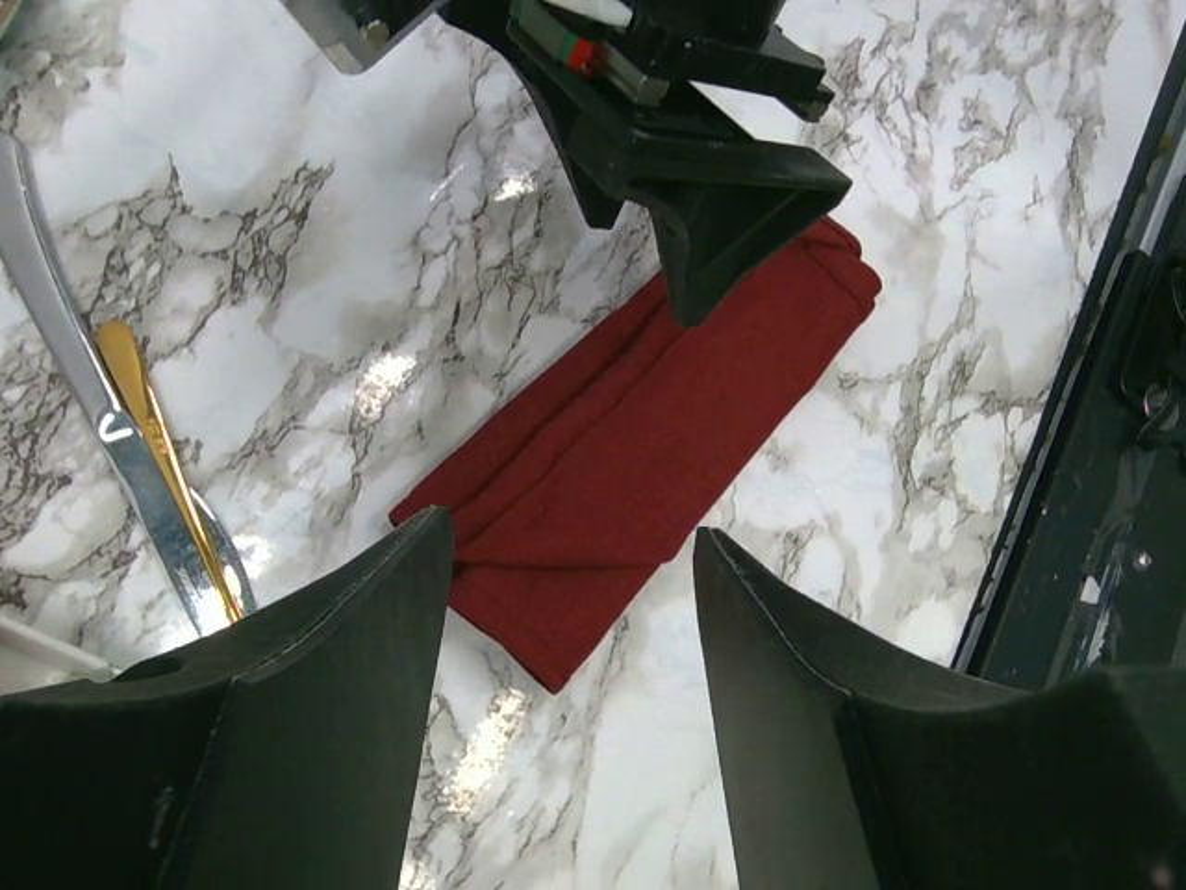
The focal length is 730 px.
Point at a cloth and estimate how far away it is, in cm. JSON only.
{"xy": [582, 486], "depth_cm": 29.4}
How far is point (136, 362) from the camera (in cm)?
25.9
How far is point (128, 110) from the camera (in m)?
0.27
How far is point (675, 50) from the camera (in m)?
0.17
